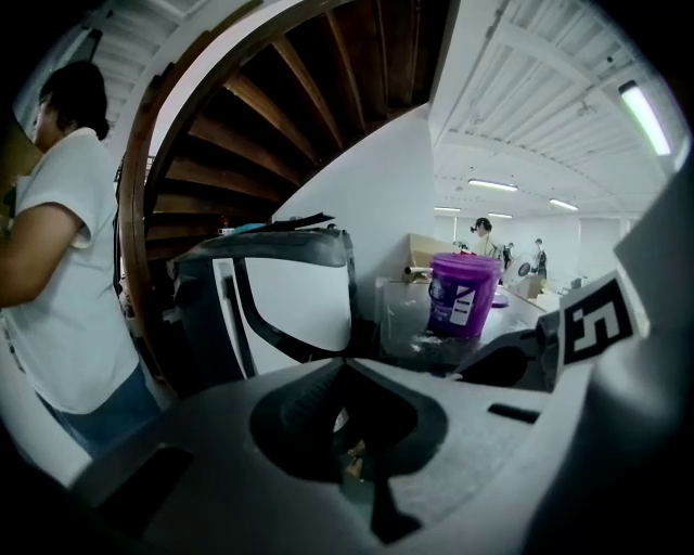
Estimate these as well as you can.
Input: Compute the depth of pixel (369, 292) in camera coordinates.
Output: 171.1 cm
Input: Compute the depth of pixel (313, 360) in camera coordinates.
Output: 46.3 cm
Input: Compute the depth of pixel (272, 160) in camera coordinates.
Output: 104.3 cm
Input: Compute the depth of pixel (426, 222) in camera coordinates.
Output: 146.0 cm
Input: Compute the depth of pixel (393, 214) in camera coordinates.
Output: 147.9 cm
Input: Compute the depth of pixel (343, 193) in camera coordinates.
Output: 149.2 cm
